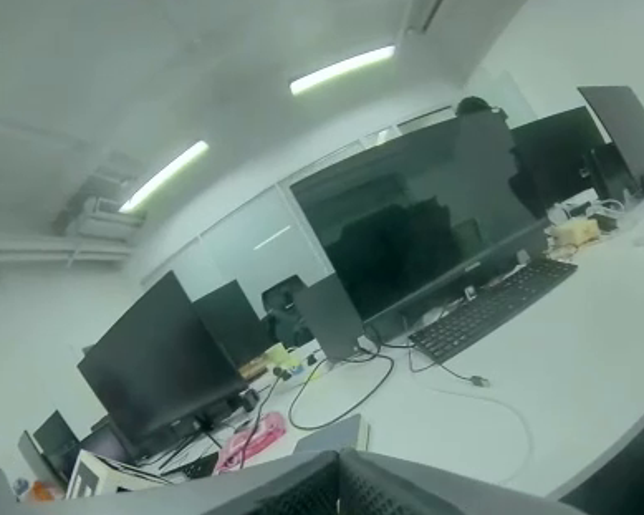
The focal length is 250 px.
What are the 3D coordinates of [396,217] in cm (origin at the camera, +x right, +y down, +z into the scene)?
(17.2, -9.7, 58.7)

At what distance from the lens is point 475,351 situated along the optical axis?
0.40 m

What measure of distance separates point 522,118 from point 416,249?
340.6cm

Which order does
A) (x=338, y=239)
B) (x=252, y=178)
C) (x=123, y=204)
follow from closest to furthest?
(x=338, y=239)
(x=123, y=204)
(x=252, y=178)

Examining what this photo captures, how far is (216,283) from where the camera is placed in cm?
348.1

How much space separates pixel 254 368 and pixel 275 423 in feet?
2.53

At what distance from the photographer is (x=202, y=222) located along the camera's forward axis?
11.640 feet

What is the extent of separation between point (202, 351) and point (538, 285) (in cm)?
85.1

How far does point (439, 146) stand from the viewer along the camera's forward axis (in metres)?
0.61

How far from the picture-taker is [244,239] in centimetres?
349.8

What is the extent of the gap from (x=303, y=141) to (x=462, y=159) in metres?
3.28

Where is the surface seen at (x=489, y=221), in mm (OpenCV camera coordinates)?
(426, -113, 589)

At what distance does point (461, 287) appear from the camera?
61.2 cm

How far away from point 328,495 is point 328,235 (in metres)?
0.53

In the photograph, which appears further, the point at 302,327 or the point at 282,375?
the point at 302,327

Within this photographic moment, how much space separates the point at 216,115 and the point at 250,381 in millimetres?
3801

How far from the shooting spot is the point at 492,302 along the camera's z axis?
50.1cm

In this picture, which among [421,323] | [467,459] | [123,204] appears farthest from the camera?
[123,204]

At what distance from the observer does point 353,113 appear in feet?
11.56

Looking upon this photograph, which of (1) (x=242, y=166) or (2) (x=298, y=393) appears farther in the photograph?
(1) (x=242, y=166)

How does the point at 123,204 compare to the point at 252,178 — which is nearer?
the point at 123,204

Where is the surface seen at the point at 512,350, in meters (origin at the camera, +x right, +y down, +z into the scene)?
(0.321, 0.139, 0.335)

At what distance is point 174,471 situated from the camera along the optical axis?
45.6 cm
